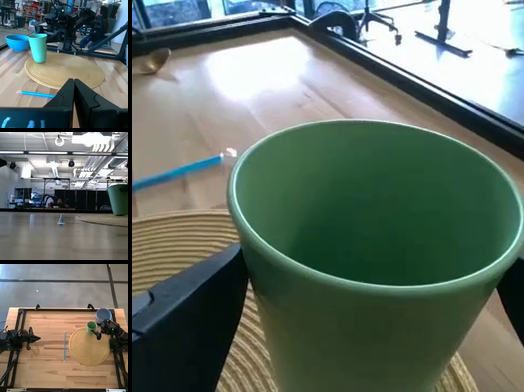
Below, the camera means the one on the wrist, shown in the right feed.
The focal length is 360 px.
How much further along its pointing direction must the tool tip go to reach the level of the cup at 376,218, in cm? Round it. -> 3
